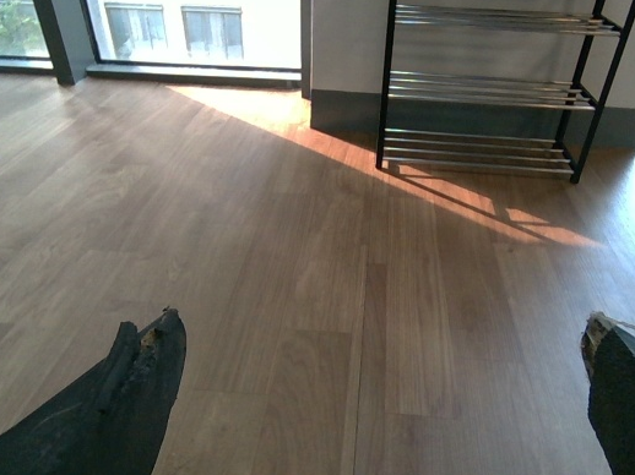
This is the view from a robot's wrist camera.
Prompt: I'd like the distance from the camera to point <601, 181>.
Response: 1167 mm.

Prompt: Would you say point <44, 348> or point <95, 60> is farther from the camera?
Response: I think point <95, 60>.

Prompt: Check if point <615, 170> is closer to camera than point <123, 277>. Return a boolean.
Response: false

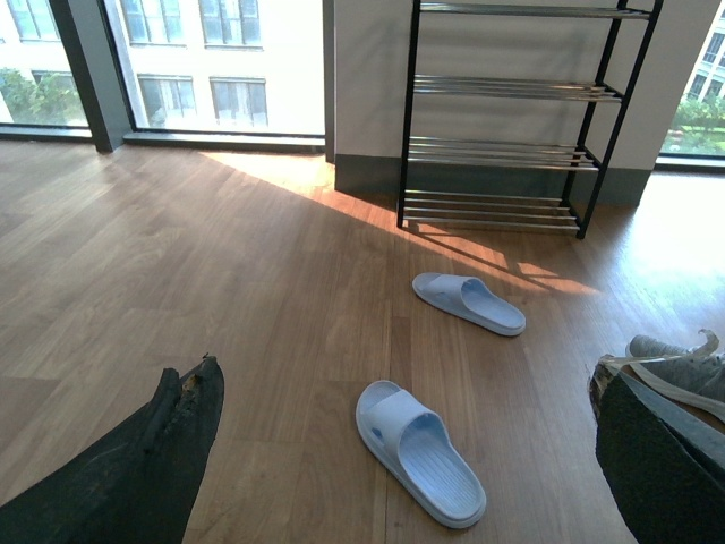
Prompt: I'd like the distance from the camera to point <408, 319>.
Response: 906 mm.

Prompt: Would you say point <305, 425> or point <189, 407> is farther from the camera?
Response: I think point <305, 425>.

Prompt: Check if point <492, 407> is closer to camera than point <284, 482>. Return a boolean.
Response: false

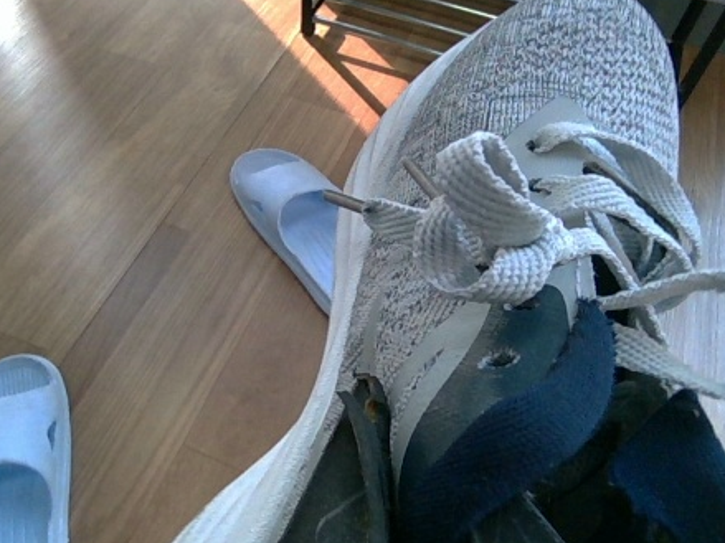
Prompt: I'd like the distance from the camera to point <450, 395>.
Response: 82 mm.

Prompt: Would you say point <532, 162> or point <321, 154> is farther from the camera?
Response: I think point <321, 154>.

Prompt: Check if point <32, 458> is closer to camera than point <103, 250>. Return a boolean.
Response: true

